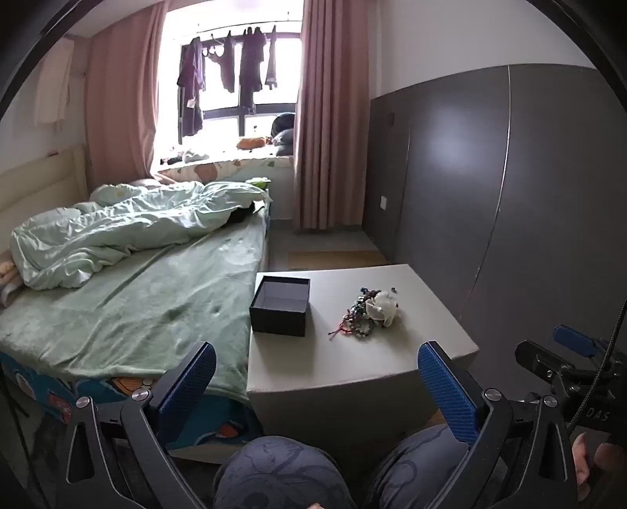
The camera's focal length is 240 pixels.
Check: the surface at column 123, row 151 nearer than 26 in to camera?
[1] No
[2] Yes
1
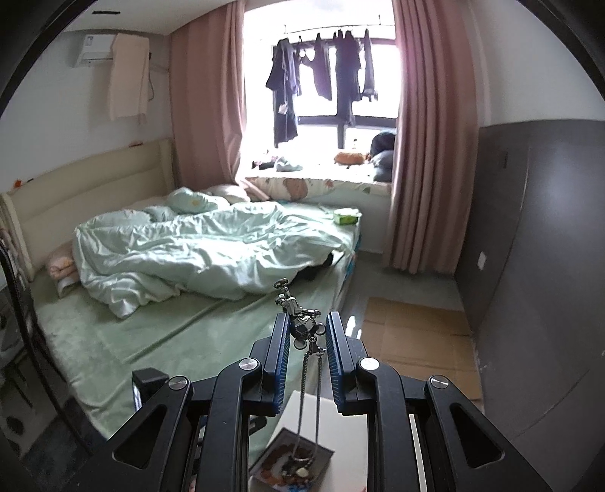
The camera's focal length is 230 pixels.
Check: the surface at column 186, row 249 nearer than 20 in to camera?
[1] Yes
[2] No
2
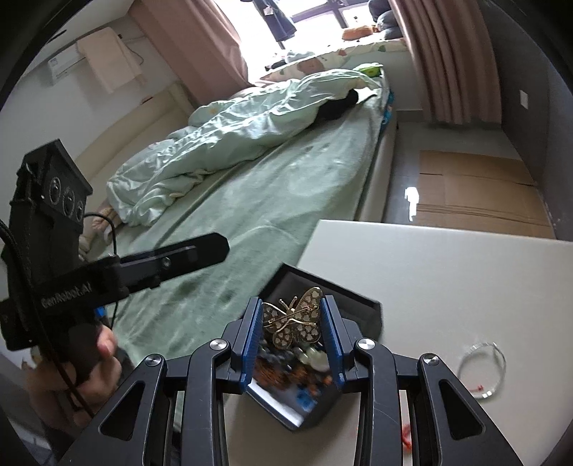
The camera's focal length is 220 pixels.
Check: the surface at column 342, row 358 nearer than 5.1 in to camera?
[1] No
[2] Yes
2
